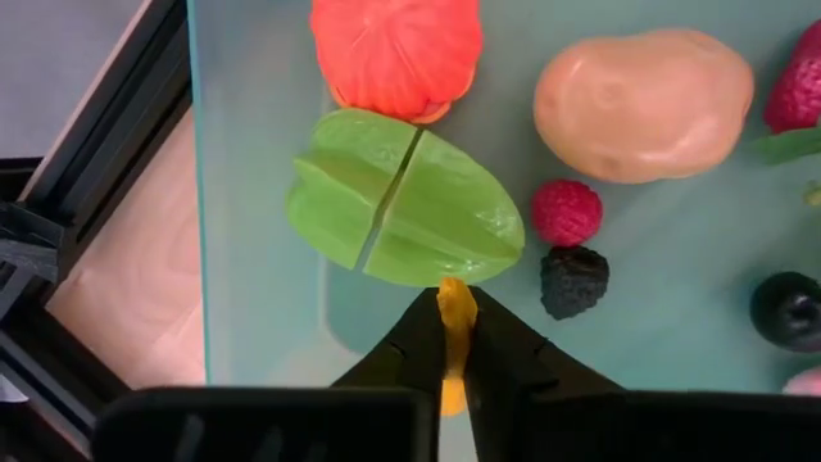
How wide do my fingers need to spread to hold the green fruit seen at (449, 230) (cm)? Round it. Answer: 5 cm
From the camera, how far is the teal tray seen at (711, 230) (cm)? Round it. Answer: 14 cm
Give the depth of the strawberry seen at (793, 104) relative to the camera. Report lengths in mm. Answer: 118 mm
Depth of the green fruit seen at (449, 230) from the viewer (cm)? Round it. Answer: 12 cm
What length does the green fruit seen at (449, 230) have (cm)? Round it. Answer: 7 cm
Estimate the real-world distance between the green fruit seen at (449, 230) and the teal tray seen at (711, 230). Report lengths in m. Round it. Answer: 0.09 m
